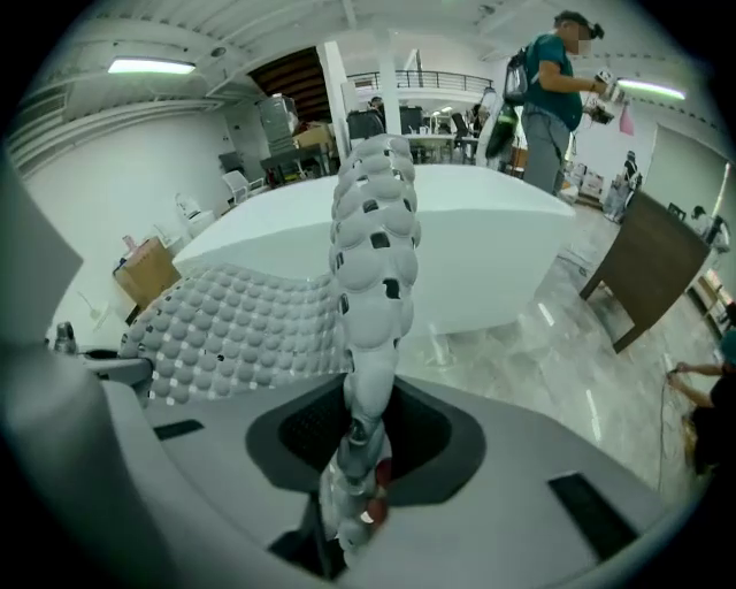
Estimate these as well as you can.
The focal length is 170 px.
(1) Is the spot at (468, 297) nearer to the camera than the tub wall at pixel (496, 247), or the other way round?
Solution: the tub wall at pixel (496, 247)
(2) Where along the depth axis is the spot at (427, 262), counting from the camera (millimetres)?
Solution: ~464 millimetres
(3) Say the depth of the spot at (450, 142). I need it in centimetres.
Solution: ~192.7 centimetres
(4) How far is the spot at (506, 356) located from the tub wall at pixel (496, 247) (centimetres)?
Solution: ~52.9 centimetres
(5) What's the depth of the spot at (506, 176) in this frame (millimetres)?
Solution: ~627 millimetres
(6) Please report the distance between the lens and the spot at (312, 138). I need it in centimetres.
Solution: ~212.1 centimetres
